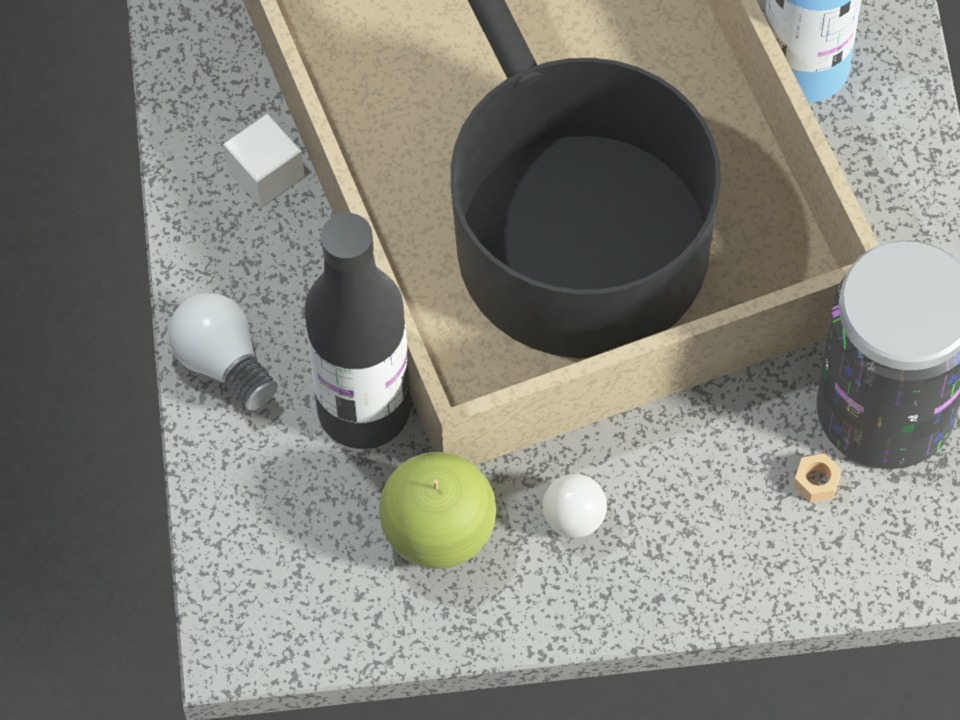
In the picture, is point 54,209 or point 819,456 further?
point 54,209

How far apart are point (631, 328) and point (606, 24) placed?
24.8 centimetres

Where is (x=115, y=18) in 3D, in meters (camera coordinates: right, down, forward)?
(-0.327, -0.306, 3.123)

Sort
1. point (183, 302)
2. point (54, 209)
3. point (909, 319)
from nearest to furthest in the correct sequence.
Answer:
point (909, 319), point (183, 302), point (54, 209)

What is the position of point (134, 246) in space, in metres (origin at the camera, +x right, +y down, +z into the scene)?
(-0.300, -0.098, 3.020)

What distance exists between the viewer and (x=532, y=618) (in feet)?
7.075

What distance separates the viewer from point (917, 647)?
9.341 ft

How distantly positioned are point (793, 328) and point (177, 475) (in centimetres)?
40.1

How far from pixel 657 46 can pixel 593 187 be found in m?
0.119

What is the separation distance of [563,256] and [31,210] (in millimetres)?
898

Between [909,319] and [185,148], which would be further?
[185,148]

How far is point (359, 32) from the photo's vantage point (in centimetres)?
234.2

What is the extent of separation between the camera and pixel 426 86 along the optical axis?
2.322 metres

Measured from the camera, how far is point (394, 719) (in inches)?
111.23

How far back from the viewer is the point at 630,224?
2270 mm

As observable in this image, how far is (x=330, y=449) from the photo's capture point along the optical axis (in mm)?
2209

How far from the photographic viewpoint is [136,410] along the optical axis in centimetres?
295.1
